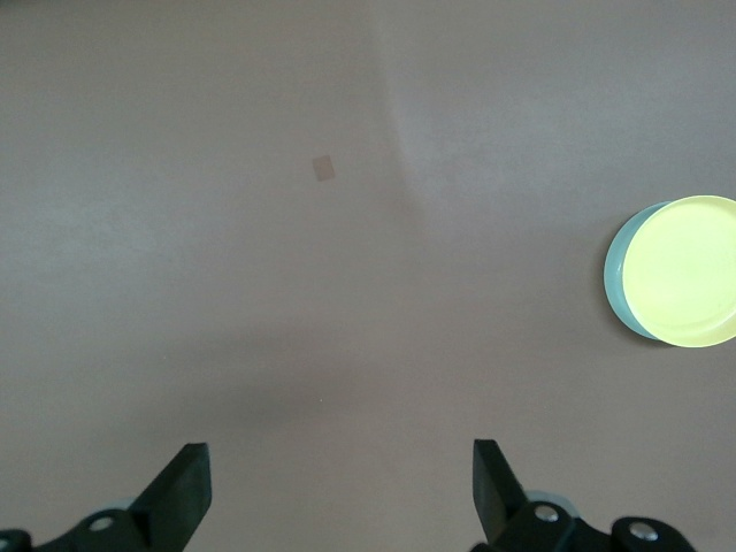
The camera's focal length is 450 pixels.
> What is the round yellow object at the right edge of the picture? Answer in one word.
Plate
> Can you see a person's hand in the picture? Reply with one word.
No
> Estimate the distance from the camera to the surface at (56,465). Measure in inches.
~24.4 inches
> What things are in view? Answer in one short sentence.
A yellow plate on top of a round blue dish, a small beige square patch, a grey surface and two black gripper fingers are in view.
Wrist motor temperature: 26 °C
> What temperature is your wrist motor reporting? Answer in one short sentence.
My wrist motor is at 26 °C.
